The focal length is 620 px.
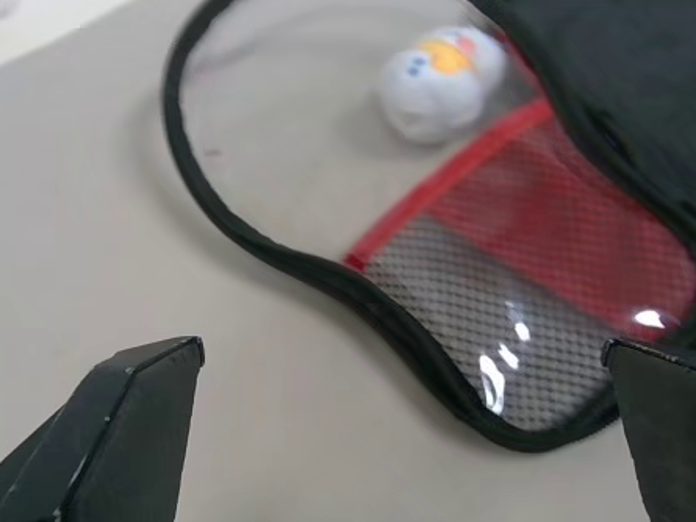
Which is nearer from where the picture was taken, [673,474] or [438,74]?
[673,474]

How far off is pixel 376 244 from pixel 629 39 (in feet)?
0.676

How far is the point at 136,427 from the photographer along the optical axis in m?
0.071

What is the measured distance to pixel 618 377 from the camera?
10.0cm

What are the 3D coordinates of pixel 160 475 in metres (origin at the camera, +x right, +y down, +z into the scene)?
(-0.024, 0.028, 0.079)

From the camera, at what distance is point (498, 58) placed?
314mm

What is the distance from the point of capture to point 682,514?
78 millimetres

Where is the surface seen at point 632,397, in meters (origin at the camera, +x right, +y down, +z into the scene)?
(0.045, 0.022, 0.095)

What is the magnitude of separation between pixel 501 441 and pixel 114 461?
166 millimetres

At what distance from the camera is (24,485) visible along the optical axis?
2.33 inches

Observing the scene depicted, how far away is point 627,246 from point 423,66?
0.413ft

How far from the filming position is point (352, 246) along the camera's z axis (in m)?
0.274

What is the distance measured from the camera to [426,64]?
300mm

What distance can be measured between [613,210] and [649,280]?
0.118 feet

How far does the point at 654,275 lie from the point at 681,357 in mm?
182

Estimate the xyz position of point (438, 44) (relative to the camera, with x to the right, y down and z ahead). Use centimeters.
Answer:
(4.4, -10.5, 30.7)

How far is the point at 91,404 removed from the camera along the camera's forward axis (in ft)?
0.227

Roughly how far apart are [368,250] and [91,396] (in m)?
0.194

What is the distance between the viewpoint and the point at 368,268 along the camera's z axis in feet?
0.832
